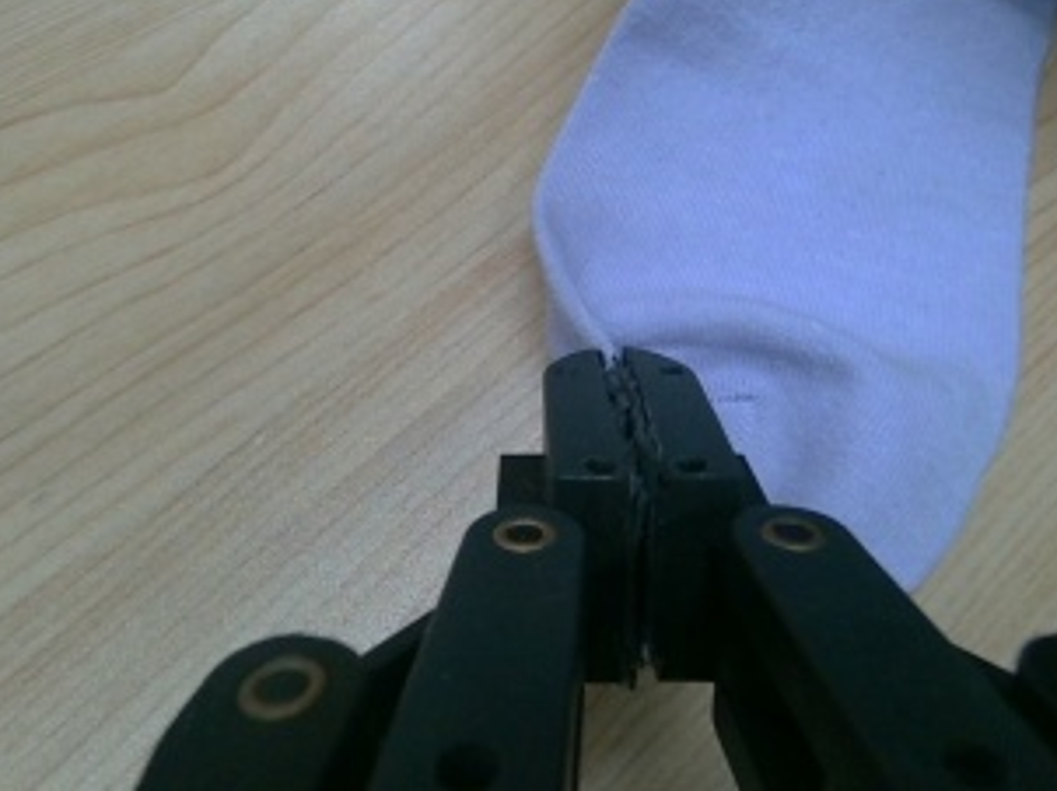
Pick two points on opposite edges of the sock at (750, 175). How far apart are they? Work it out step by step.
Real size ≈ 8.0 cm
Edge pixels: (572, 116), (1021, 265)
Size in the image = sqrt((1021 - 572)^2 + (265 - 116)^2) = 473 px
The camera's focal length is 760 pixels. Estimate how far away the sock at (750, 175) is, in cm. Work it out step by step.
Depth = focal length * real size / size in the image = 760 * 8.0 / 473 = 12.9 cm
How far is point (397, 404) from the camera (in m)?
0.118
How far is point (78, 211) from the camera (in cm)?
13.4
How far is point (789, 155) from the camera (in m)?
0.128
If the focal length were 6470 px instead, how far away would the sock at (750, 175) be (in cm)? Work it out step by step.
Depth = focal length * real size / size in the image = 6470 * 8.0 / 473 = 109.4 cm
